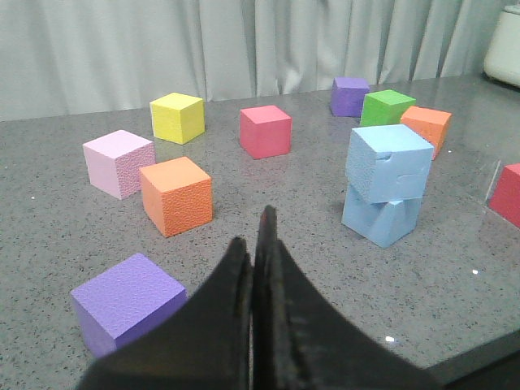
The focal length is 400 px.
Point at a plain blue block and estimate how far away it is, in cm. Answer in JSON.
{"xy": [388, 158], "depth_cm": 38.7}
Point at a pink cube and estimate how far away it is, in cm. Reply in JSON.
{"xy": [266, 126], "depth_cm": 58.6}
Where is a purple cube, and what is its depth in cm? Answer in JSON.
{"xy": [128, 300], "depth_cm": 29.0}
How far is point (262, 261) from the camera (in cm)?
11.1
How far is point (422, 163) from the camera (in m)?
0.397
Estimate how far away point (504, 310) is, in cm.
36.8
